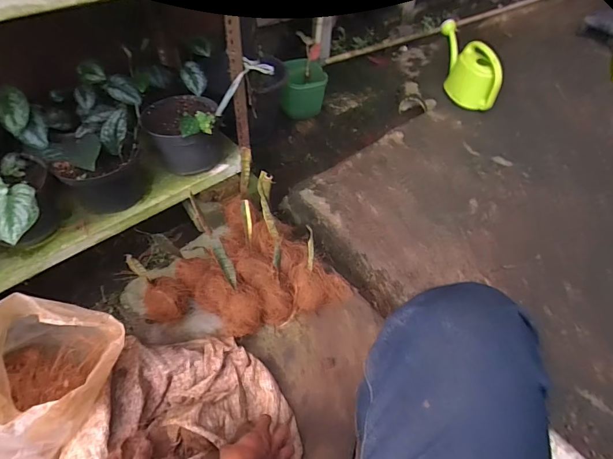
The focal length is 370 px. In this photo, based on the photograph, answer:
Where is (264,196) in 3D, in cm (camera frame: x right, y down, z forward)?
(-9.5, -7.4, 82.9)

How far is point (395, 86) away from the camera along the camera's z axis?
5.171 feet

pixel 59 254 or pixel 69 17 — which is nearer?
pixel 59 254

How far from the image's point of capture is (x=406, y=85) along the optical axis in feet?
5.091

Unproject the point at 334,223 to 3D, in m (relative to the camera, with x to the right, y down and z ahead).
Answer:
(0.079, -0.017, 1.049)

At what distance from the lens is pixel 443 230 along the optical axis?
1054mm

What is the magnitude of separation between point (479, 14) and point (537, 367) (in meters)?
2.303

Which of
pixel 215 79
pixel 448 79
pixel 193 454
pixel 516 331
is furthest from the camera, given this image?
pixel 448 79

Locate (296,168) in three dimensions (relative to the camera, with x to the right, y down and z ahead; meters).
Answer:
(-0.035, -0.223, 1.352)

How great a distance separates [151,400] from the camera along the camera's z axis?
696mm

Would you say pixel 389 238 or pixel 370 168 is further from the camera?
pixel 370 168

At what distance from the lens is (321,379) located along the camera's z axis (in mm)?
780

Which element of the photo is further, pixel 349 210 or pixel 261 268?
pixel 349 210

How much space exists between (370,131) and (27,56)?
111.9 centimetres

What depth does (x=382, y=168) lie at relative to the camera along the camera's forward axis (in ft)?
3.990

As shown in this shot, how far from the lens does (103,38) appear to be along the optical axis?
3.175ft

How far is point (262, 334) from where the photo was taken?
0.842 metres

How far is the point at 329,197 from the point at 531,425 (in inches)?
33.19

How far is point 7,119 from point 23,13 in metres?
0.296

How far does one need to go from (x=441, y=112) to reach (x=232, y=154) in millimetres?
884

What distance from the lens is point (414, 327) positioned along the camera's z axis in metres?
0.342

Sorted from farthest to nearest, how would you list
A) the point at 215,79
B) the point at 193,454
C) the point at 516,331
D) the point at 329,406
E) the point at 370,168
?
the point at 370,168 → the point at 215,79 → the point at 329,406 → the point at 193,454 → the point at 516,331

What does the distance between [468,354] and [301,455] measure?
49.0 centimetres
